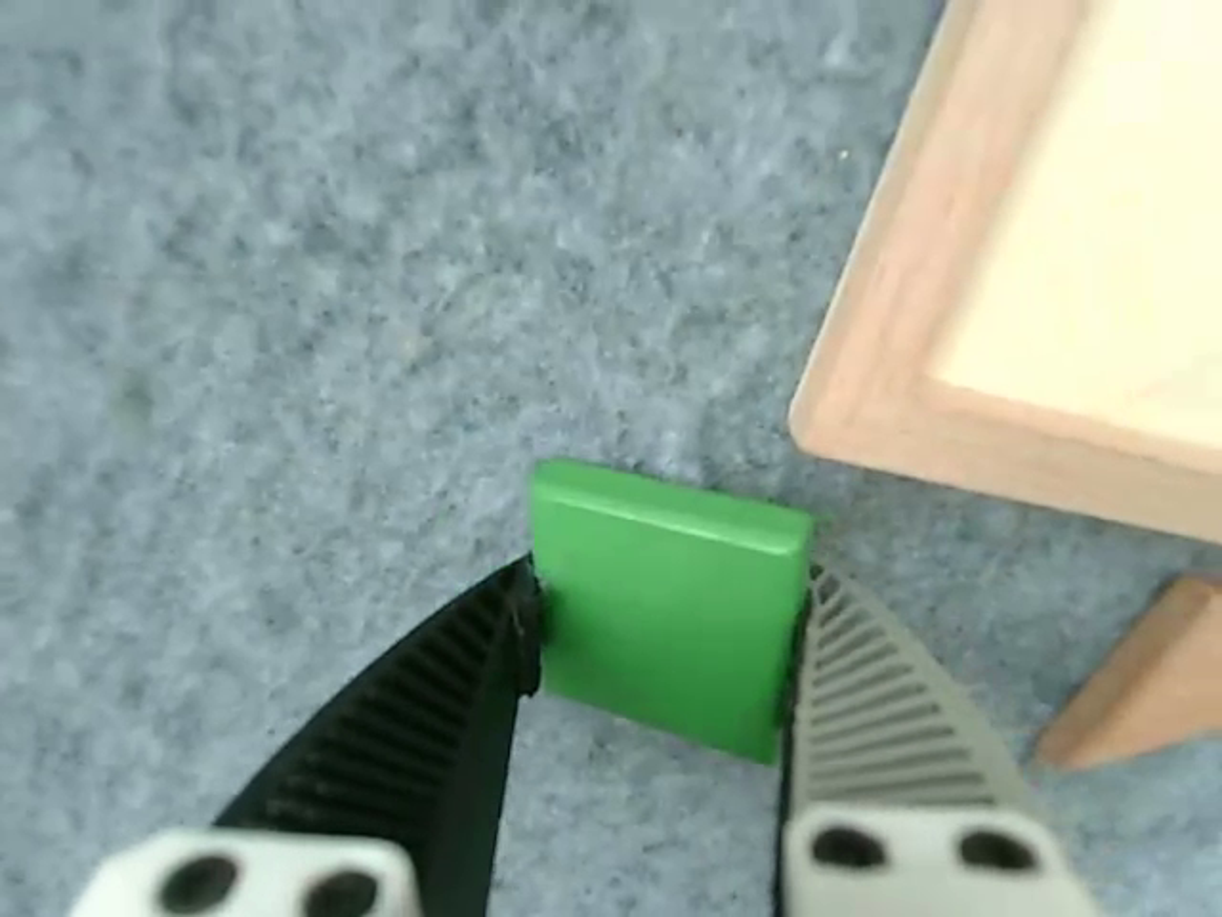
Prompt: For someone opposite the camera, to bring the green square closer to the tan triangle, should I say move it to your left or right?
1. right
2. left
Response: 2

Prompt: In this photo, which way should my eyes move to go from the tan triangle to the green square, right or left?
1. right
2. left
Response: 2

